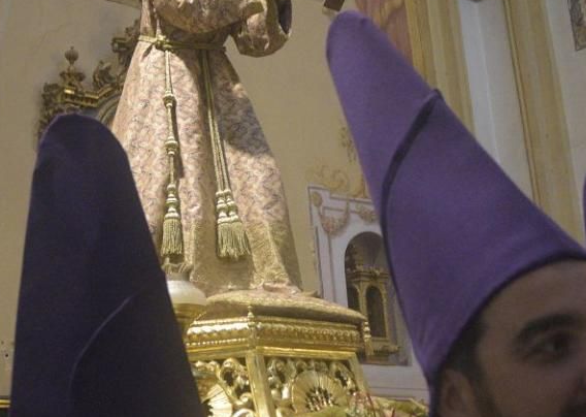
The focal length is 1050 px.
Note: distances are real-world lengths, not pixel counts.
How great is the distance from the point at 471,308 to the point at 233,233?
1.95 m

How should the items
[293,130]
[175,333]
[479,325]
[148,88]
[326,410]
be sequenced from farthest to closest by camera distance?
[293,130] → [148,88] → [326,410] → [175,333] → [479,325]

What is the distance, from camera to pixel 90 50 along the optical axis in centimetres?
535

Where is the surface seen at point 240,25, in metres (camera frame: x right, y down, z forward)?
(-0.17, -0.59, 3.34)

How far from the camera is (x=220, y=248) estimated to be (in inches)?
116

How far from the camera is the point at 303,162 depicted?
6.28 m

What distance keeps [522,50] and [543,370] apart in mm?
6843

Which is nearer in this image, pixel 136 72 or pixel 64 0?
pixel 136 72

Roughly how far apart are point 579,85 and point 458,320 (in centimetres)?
672

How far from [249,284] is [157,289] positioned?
1.76m

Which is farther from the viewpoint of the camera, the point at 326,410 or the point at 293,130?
the point at 293,130

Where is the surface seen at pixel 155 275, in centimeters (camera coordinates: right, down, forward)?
(-16, 8, 124)

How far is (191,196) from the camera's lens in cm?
303

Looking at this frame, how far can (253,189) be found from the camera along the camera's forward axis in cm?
314

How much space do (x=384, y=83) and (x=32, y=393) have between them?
1.75ft

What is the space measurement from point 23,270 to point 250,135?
6.60ft

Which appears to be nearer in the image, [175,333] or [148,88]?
[175,333]

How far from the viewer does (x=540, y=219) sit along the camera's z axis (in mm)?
1084

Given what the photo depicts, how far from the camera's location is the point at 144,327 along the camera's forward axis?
120 centimetres

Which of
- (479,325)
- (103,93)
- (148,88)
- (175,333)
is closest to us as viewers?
(479,325)

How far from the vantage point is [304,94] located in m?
6.44

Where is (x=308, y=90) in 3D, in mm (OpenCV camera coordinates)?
(99, -731, 6475)

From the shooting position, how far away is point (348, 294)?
632cm
